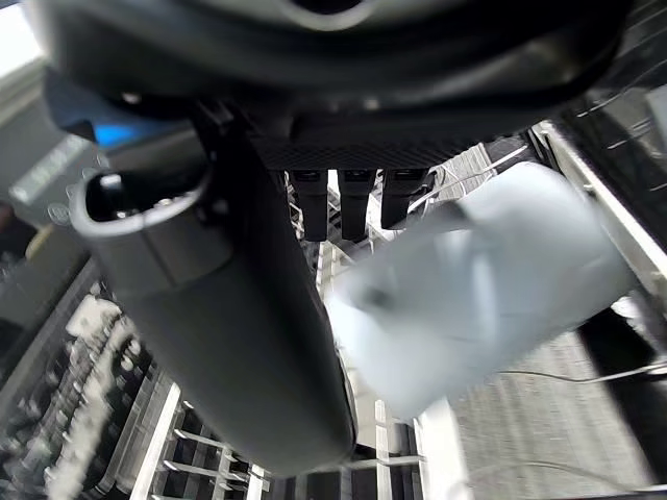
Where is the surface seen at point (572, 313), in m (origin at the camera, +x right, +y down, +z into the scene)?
(0.085, 0.022, 0.115)

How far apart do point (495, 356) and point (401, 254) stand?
0.053 metres

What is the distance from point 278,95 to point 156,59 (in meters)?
0.018

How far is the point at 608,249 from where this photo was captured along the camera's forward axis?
0.124m

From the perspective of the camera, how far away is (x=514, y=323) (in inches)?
4.62

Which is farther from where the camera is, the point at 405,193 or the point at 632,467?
the point at 632,467

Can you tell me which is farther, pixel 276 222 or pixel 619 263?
pixel 619 263

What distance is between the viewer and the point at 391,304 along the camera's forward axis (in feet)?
0.415

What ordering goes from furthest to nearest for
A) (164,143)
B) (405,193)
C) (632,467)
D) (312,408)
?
(632,467) → (405,193) → (312,408) → (164,143)

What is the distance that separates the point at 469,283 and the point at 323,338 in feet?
0.223

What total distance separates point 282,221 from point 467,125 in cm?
4.1

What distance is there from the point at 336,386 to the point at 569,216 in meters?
0.114

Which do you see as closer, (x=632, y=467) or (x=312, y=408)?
(x=312, y=408)

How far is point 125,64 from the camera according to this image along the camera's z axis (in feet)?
0.148

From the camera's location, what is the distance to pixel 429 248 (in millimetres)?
121

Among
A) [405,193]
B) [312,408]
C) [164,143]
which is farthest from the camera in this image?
[405,193]

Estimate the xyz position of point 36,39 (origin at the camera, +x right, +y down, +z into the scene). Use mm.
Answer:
(-42, -30, 42)

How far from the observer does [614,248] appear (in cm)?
12.4

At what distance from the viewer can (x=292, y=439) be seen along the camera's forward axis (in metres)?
0.076

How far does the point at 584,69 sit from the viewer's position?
0.161 ft

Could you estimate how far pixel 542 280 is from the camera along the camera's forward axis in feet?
0.383

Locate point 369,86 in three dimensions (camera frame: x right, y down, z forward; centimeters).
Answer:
(0.5, -2.7, 5.2)

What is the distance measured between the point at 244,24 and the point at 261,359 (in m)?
0.055
